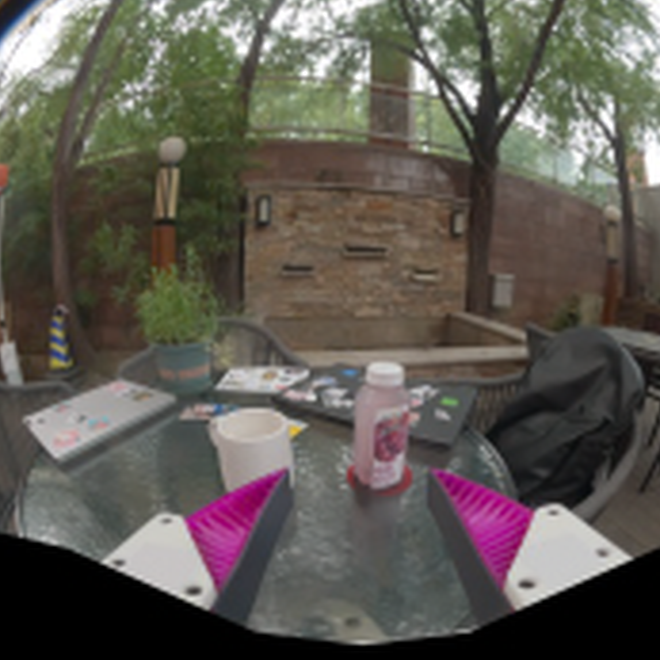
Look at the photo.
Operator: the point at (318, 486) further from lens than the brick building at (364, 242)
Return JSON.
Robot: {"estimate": false}
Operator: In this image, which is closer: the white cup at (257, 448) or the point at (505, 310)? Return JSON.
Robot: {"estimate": "white cup at (257, 448)"}
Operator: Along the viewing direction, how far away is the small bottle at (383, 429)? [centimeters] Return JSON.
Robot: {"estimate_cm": 34.6}
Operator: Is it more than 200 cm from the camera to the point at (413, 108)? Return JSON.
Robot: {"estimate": true}
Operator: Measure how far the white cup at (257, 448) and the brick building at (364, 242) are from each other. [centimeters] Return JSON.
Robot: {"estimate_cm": 342.7}
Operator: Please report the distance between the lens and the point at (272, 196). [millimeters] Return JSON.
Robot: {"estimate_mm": 3338}
